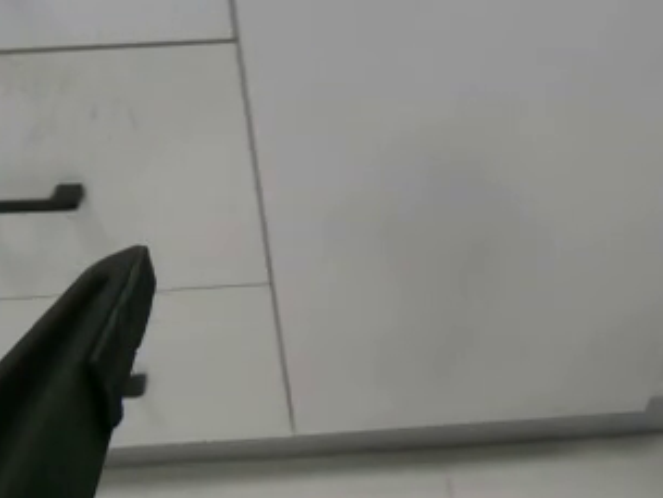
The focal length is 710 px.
**Can you tell if the spot at pixel x=235, y=103 is more than 0.34 m away from the camera?**
Yes

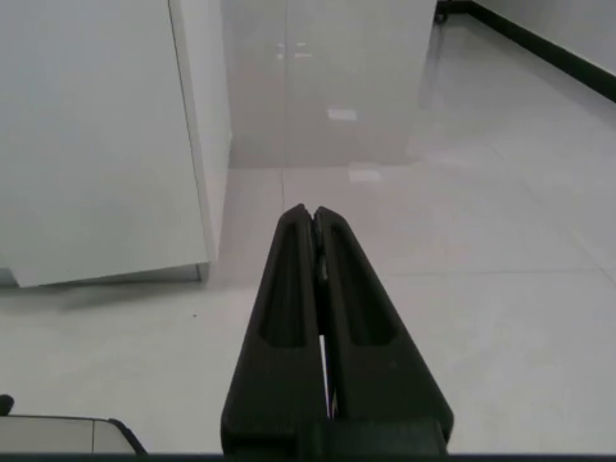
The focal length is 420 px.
**Can you tell if the spot at pixel x=548, y=26 is more than 1 m away from the camera?**
Yes

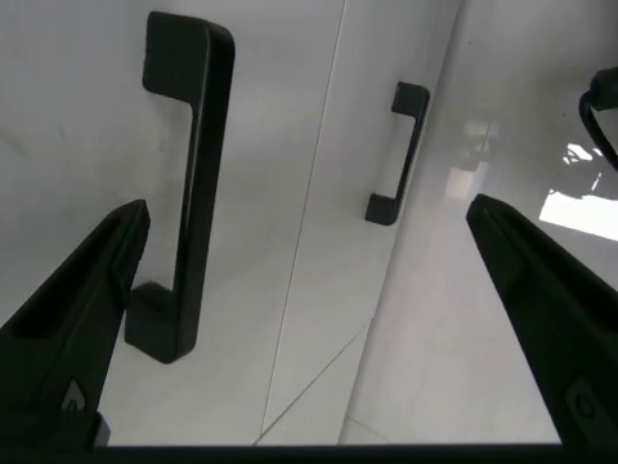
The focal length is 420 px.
**Can you tell if the spot at pixel x=519, y=58 is more than 0.8 m away from the camera?**
No

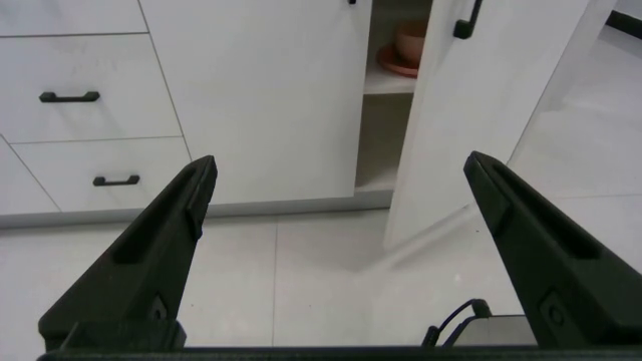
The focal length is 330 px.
**Can you tell if the spot at pixel x=391, y=138 is more than 0.4 m away from the camera?**
Yes

